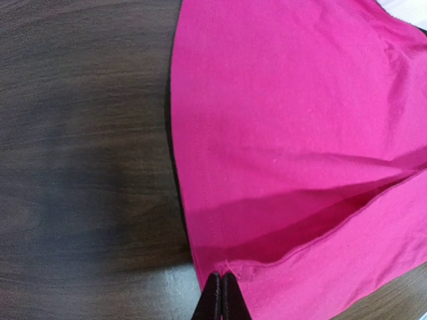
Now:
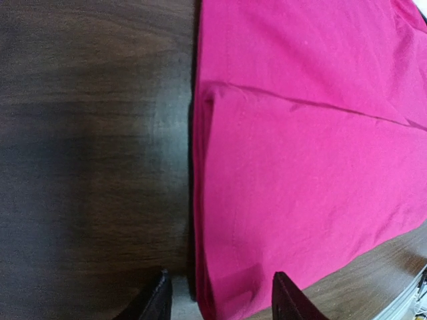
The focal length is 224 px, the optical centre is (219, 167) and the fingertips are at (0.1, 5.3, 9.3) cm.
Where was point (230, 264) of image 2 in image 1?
out of view
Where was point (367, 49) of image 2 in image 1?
[352, 116]
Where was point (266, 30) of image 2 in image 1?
[236, 161]
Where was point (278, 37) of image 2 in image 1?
[248, 165]
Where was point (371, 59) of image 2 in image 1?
[358, 123]
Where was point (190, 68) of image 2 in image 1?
[181, 222]
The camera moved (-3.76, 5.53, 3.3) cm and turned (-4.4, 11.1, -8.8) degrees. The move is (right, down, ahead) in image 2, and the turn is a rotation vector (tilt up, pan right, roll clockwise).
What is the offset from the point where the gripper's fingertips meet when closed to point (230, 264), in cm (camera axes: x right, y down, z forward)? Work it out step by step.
Match in image 1: out of view, so can't triangulate
Estimated depth ≈ 10.4 cm
Right of the camera ≈ 0.5 cm
Down from the camera ≈ 4.9 cm
From the fingertips = (right, down, depth) − fingertips = (0.5, 4.9, 10.4) − (0.1, 5.3, 9.3) = (0.4, -0.4, 1.1) cm
Between the fingers? maybe
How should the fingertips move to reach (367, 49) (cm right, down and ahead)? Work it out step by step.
Match in image 1: (352, 116)
Lens distortion: too large to triangulate
Estimated depth ≈ 13.4 cm
Right of the camera ≈ 11.8 cm
Down from the camera ≈ -9.4 cm
From the fingertips = (right, down, depth) − fingertips = (11.8, -9.4, 13.4) − (0.1, 5.3, 9.3) = (11.7, -14.7, 4.1) cm
Between the fingers? no
